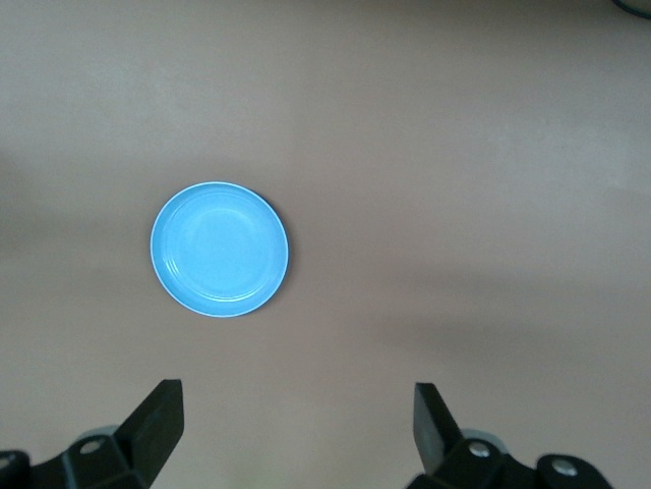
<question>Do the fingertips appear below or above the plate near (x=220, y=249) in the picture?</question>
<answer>below</answer>
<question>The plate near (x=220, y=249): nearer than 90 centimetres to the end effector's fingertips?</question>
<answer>yes</answer>
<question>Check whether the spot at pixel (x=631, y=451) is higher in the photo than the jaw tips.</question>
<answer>no</answer>
